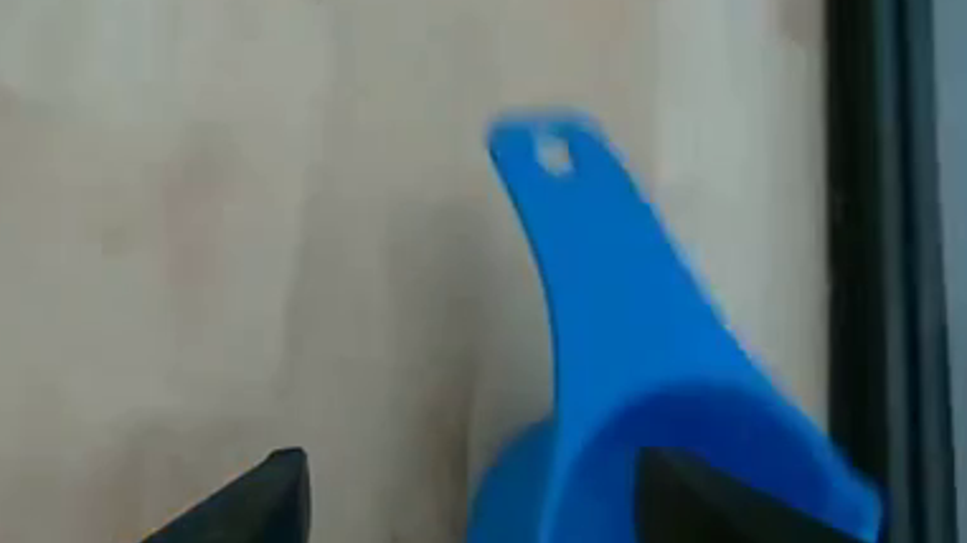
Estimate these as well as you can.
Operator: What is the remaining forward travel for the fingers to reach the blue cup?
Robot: About 5.4 centimetres.
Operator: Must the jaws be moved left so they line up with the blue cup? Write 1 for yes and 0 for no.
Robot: 0
